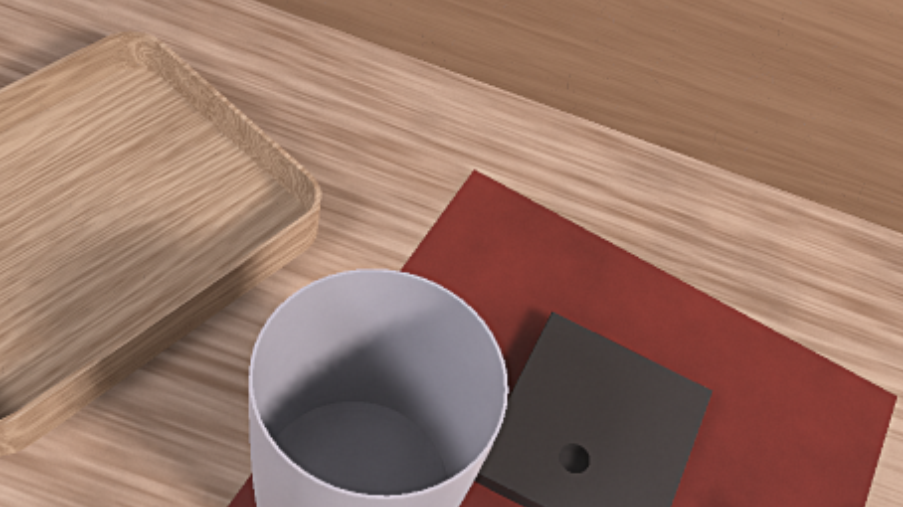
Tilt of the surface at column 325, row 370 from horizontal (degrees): 87 deg
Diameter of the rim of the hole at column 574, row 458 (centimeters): 1.5 centimeters
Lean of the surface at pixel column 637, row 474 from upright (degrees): 90 deg
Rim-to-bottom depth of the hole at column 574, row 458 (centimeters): 0.7 centimeters
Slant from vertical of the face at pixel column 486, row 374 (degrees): 1 deg
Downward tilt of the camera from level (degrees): 54 deg
